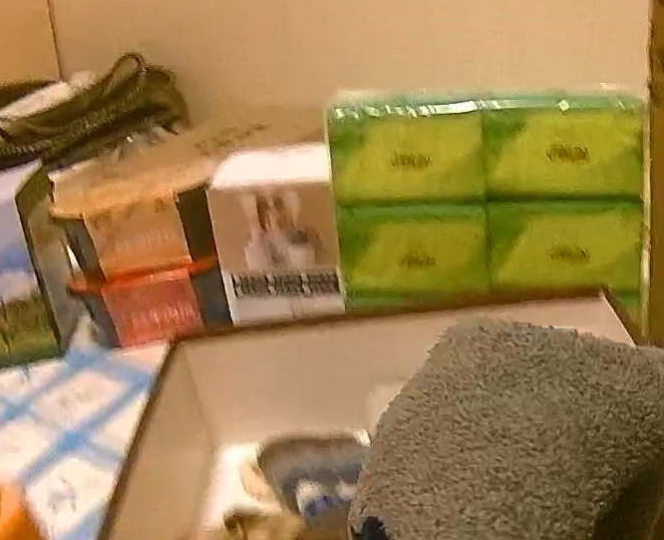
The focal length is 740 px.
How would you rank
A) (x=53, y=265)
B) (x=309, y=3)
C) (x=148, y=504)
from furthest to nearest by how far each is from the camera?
(x=309, y=3) > (x=53, y=265) > (x=148, y=504)

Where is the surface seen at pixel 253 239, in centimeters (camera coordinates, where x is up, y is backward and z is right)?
(3.1, -72.4, -7.7)

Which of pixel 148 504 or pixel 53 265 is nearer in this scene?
pixel 148 504

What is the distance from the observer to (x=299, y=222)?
70.4 centimetres

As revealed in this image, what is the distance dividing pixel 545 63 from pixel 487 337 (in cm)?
110.1

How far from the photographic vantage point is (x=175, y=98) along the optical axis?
1.571m

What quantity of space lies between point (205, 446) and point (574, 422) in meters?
0.523

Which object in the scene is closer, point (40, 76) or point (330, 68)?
point (330, 68)

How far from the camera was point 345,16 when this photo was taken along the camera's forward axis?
4.308ft

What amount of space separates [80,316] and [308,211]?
1.270ft

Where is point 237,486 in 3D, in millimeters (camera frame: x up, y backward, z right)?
(-173, -588, -81)

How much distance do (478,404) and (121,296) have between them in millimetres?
730

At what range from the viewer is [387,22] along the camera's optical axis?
4.183 ft

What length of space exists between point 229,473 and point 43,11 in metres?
1.590

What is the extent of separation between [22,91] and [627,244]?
1.500m

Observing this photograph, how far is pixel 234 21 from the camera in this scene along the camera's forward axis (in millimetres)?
1460

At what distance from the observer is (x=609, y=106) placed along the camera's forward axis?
0.568 meters

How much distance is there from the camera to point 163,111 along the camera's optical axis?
1526mm

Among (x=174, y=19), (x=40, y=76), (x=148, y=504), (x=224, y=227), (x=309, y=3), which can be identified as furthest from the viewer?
(x=40, y=76)

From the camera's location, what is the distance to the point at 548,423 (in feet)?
0.407

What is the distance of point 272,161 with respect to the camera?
2.438ft

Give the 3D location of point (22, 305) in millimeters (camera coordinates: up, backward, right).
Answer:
(-31, -817, -363)

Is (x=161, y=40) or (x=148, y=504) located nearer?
(x=148, y=504)
